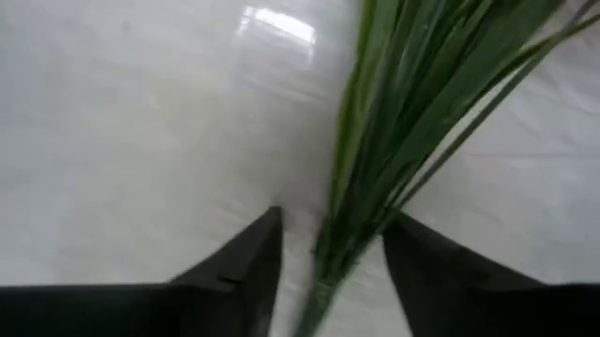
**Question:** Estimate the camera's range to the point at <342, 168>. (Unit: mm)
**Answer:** 97

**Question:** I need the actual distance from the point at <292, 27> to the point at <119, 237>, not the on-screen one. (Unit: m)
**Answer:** 0.097

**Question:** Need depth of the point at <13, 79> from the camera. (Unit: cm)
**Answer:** 9.9

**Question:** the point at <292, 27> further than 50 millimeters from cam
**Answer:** Yes.

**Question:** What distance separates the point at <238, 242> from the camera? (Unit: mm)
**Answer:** 76

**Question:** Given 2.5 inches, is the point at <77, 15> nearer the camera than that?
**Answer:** No.

